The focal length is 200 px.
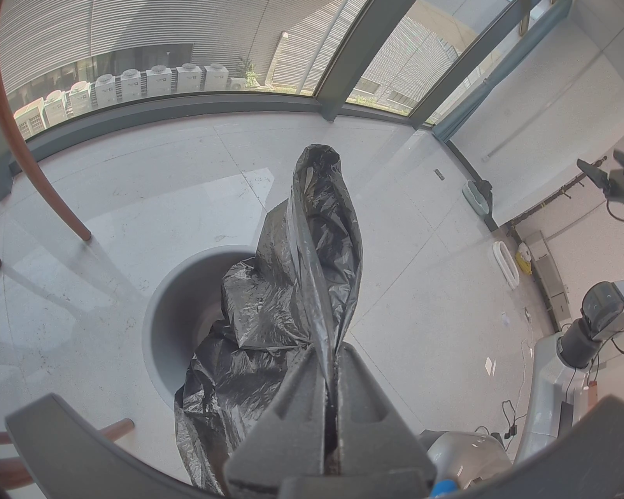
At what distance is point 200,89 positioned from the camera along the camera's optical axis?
0.615 meters

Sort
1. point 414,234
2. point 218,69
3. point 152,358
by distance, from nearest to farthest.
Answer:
point 152,358
point 218,69
point 414,234

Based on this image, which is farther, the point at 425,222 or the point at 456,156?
the point at 456,156

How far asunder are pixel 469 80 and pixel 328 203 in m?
2.897

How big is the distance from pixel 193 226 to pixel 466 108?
2.948 metres

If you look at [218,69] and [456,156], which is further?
[456,156]

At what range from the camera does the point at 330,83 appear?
876 mm

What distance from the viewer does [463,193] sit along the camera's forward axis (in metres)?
1.619

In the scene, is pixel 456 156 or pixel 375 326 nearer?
pixel 375 326

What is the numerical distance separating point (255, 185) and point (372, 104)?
132.6cm

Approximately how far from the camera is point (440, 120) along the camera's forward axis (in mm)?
2005

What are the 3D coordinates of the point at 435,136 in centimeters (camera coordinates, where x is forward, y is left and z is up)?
(212.4, -157.9, 145.6)

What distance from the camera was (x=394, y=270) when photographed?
74.0 cm

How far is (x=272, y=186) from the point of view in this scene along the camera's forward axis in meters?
0.680

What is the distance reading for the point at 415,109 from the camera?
1674mm

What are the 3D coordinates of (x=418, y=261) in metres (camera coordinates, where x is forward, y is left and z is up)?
(0.826, -0.466, -0.054)

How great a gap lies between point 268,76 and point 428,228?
3.633ft

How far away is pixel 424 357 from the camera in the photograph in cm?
60.7

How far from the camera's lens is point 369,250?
73.4cm

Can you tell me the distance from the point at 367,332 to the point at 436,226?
82.8 centimetres

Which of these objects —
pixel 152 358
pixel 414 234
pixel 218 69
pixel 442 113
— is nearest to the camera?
pixel 152 358

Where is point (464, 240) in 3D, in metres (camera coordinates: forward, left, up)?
(1.166, -1.037, 0.054)

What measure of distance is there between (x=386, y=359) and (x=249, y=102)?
1.109m
